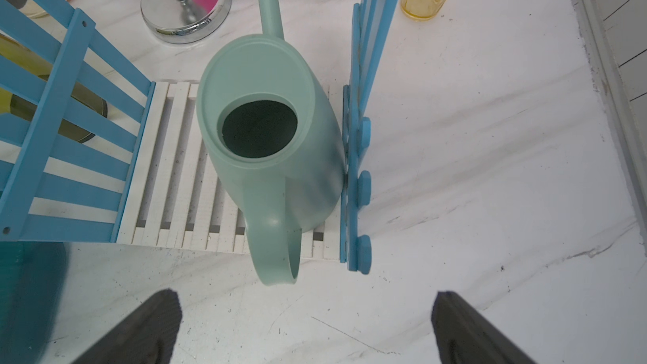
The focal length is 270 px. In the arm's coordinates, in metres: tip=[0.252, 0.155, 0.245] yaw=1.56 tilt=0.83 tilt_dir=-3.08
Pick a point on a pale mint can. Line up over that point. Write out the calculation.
Pale mint can: pixel (306, 170)
Where the gripper would land: (325, 276)
Gap right in the picture ≈ -0.009 m
Gap up in the picture ≈ 0.070 m
Picture right, in the arm's axes = (cos(yaw), sin(yaw)) = (cos(1.56), sin(1.56)) = (0.011, 1.000)
Picture up, in the arm's axes = (-sin(yaw), cos(yaw)) = (-1.000, 0.011)
Move = gap right · picture right + gap up · picture up = -0.009 · (0.011, 1.000) + 0.070 · (-1.000, 0.011) = (-0.070, -0.008) m
Target = tip + move = (0.252, 0.155) + (-0.070, -0.008) = (0.182, 0.147) m
Length of the move = √((-0.070)² + (-0.008)²) = 0.070 m
Lined up already (within 0.02 m)? 0.070 ≥ 0.02, so no
